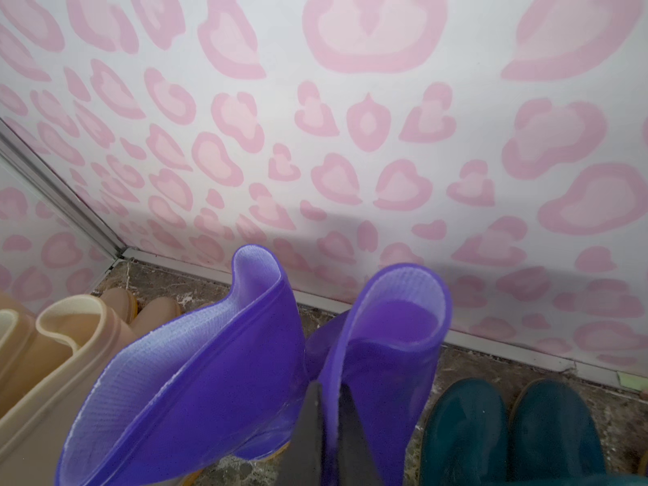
The spot at 559,179 and the spot at 502,384 differ in depth, and the closer of them is the spot at 559,179.
The spot at 445,56 and the spot at 542,179 differ in depth, and the closer of them is the spot at 445,56.
The spot at 214,228 and the spot at 616,283 differ in depth, and the closer of them is the spot at 616,283.
The depth of the spot at 123,58 is 282 millimetres.
The distance separating the spot at 616,283 and the spot at 502,384 is roughly 177 millimetres.
The spot at 542,179 lies at a distance from the spot at 123,58 of about 418 millimetres.
